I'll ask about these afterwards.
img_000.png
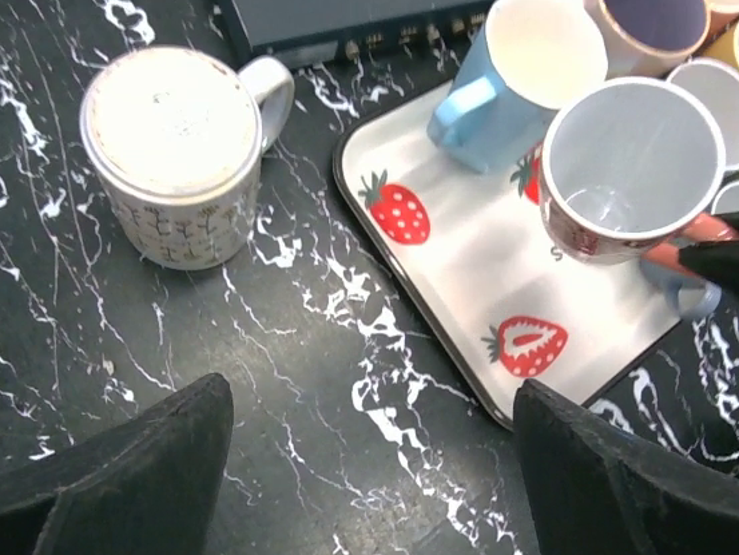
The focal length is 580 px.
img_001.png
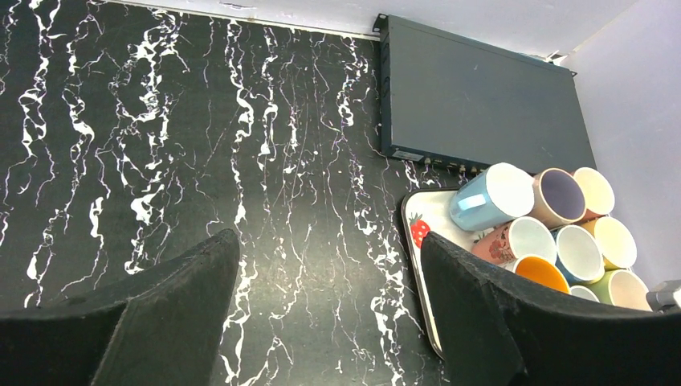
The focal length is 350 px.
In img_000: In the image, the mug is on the left.
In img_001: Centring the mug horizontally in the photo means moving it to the left.
